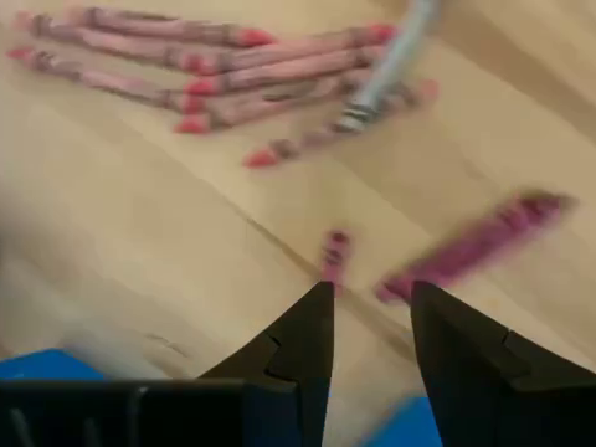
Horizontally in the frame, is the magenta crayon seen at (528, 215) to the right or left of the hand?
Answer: right
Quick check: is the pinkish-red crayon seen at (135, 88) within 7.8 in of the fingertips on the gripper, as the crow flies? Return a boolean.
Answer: true
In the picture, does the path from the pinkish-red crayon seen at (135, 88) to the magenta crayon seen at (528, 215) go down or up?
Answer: down
